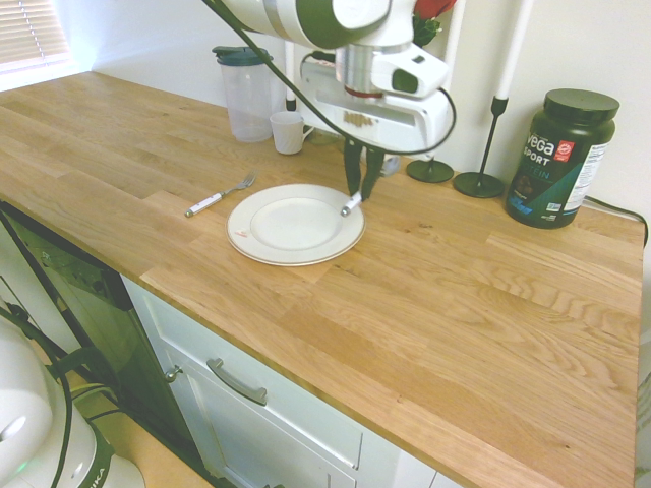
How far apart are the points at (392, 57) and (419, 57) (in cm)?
3.6
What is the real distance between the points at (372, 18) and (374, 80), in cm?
8.1
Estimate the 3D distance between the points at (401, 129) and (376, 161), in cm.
6.7
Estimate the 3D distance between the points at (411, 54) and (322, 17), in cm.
14.4
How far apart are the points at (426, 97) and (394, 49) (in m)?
0.06
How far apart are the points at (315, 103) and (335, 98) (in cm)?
3.1
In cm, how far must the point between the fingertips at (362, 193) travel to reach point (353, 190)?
1.7
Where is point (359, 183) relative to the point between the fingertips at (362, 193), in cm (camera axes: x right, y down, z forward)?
-0.5, -1.4, -1.0
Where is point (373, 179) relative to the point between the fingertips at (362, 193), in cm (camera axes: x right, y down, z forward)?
1.3, -1.7, -2.8
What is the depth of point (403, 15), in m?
0.43
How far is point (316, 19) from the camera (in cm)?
34.9
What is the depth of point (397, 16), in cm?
42.1
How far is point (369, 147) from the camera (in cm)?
53.9
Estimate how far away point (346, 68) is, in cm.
45.7
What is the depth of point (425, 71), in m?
0.43
